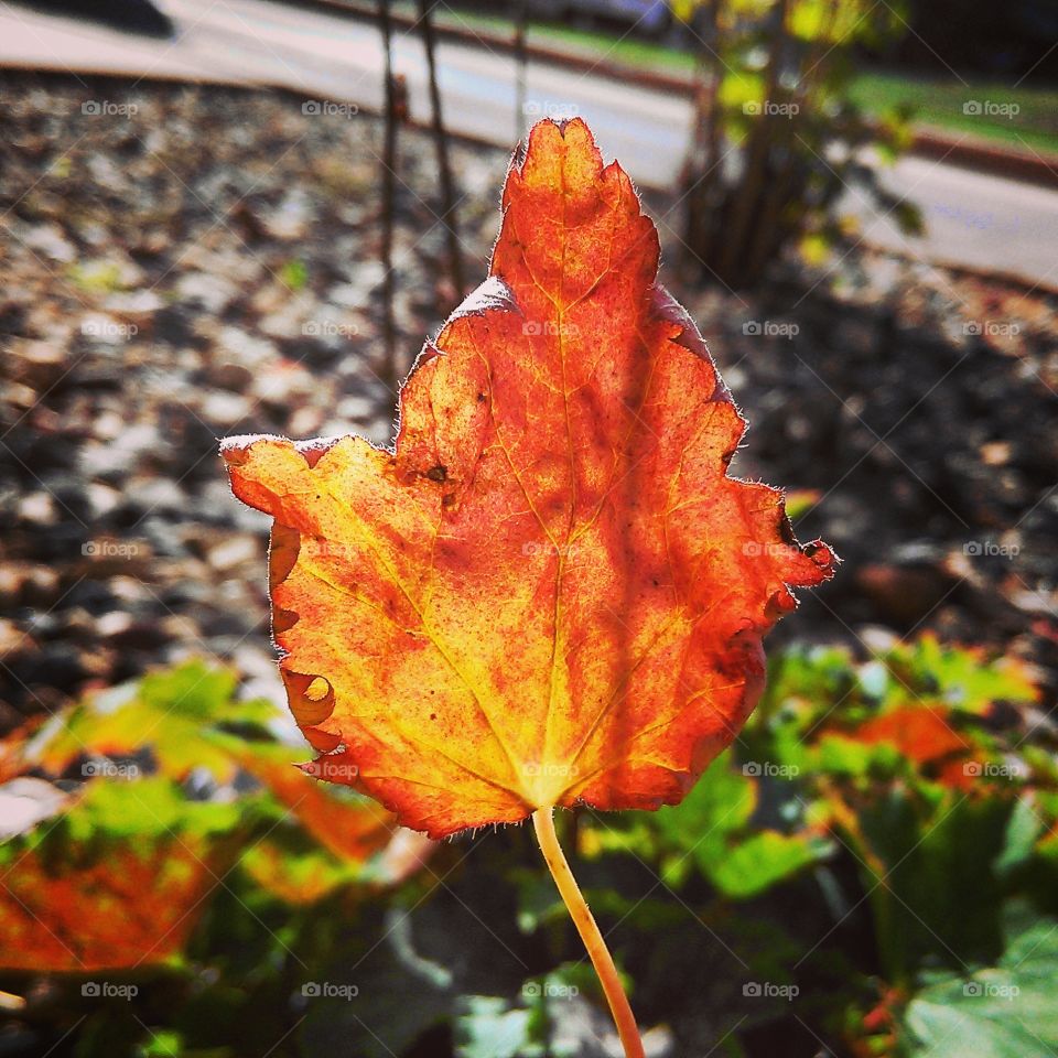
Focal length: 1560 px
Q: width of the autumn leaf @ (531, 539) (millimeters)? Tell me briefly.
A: About 80 millimetres.
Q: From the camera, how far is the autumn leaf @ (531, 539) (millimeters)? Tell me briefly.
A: Roughly 185 millimetres.
